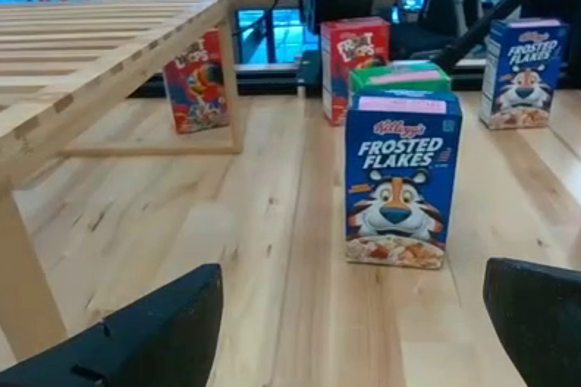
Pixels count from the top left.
1. Rotating the image by a full turn, which half holds the blue cereal box seen at (402, 122), right or left?
right
2. Turning the picture 90 degrees anticlockwise into portrait, which half would hold the blue cereal box seen at (402, 122), the bottom or top?
top
